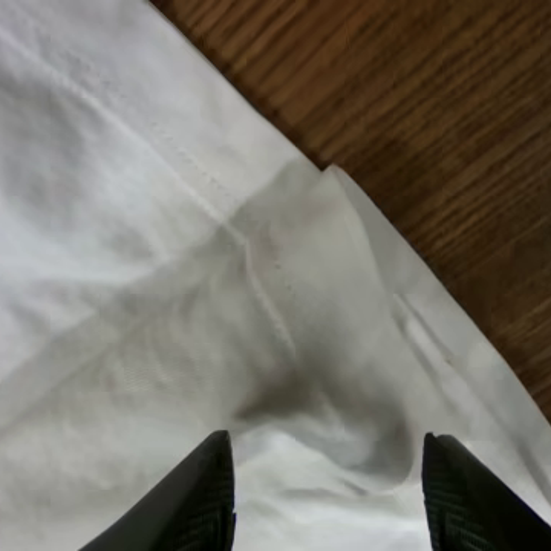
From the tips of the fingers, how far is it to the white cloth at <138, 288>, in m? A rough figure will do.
~0.07 m

